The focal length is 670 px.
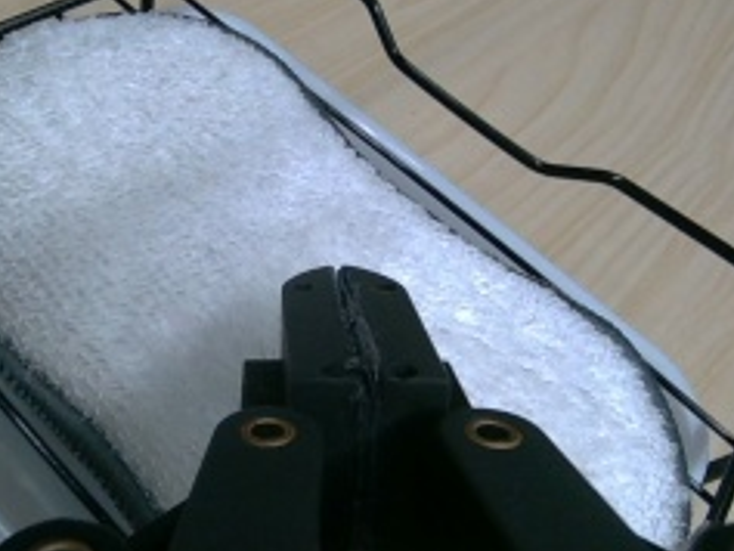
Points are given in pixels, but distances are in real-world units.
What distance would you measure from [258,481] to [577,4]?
0.997 ft

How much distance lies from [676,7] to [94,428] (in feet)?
1.10

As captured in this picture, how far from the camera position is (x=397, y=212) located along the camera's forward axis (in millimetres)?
130

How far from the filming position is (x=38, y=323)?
10.1cm

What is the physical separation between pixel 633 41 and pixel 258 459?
0.30 m

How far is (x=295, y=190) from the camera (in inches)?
4.91

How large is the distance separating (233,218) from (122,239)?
2.0 centimetres

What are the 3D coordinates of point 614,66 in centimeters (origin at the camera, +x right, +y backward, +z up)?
(10.0, -29.1, 8.6)

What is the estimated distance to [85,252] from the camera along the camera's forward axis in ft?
0.35

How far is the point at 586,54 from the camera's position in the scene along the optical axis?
0.29 meters

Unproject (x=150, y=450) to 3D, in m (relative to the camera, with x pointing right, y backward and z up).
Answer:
(-0.033, -0.097, -0.026)

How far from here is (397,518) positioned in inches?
2.99

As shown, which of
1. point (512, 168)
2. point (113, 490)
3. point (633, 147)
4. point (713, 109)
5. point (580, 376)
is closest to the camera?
point (113, 490)

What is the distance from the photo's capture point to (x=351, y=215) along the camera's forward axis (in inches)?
4.96

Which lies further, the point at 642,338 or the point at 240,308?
the point at 642,338

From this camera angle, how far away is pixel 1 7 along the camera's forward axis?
0.20 m

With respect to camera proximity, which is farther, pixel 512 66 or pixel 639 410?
pixel 512 66

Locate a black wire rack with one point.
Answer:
(552, 168)
